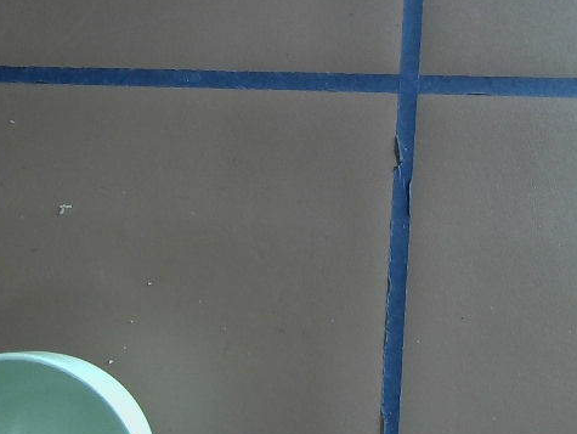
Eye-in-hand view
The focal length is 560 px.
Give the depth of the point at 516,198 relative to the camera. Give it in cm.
approximately 29.4 centimeters
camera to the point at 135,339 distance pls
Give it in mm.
approximately 324 millimeters
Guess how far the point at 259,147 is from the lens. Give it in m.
approximately 0.311 meters
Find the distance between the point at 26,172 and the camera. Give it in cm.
approximately 32.9 centimeters
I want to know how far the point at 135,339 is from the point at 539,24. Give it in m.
approximately 0.280 meters
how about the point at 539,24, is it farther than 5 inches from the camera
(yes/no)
yes
